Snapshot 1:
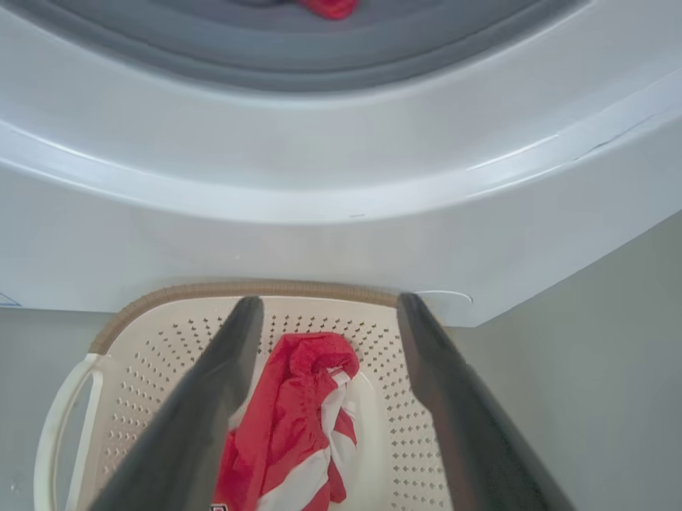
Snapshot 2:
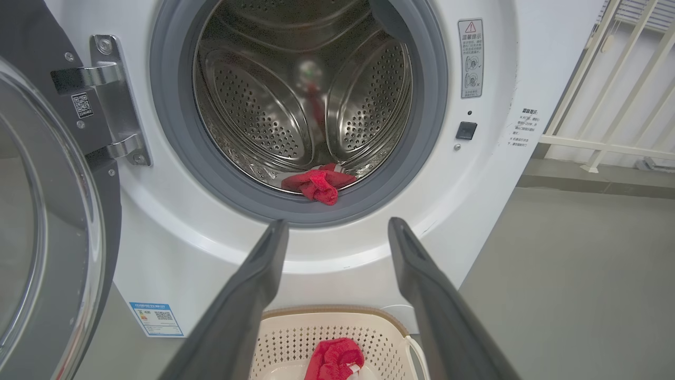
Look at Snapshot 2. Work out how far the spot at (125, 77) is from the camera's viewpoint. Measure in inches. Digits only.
10.2
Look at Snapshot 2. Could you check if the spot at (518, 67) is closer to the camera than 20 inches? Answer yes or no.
yes
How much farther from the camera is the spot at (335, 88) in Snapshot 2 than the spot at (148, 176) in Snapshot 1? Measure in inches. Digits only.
16.1
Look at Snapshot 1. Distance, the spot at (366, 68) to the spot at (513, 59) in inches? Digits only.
2.8
